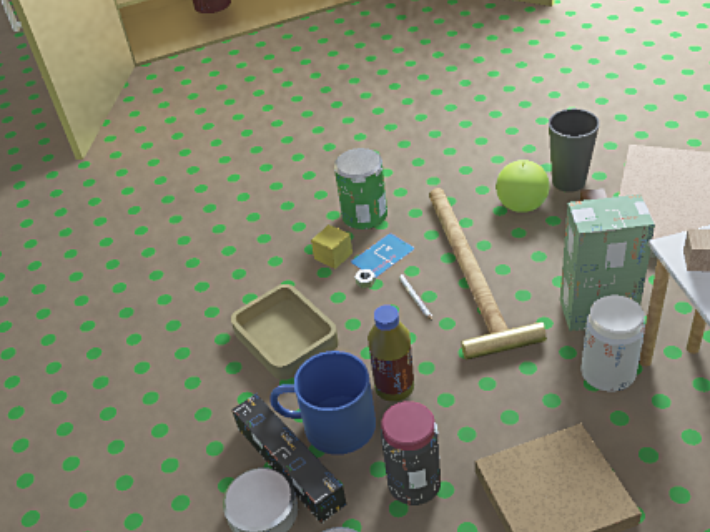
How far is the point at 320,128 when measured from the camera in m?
1.601

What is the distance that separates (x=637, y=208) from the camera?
1.088 m

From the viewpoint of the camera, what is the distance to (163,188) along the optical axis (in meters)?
1.521

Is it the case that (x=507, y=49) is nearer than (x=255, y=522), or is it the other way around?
(x=255, y=522)

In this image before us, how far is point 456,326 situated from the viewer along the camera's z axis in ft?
3.995

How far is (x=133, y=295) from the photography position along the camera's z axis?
1333 millimetres

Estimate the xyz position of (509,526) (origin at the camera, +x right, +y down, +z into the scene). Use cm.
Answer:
(17.1, 28.8, 96.4)

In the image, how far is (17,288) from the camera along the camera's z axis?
4.504 feet

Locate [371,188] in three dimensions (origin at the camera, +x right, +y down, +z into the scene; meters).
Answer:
(0.025, -0.117, 1.330)

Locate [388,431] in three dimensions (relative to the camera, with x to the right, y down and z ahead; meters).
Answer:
(0.036, 0.180, 0.949)

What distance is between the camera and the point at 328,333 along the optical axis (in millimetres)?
1227

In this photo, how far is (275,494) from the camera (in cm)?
101.2

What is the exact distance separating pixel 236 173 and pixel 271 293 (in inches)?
13.56

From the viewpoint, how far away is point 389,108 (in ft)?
5.325

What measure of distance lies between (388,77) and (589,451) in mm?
919

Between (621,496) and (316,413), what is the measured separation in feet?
1.169

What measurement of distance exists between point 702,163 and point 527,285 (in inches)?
14.20

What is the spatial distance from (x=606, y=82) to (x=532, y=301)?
1.884ft

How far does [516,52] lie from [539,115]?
0.219 meters
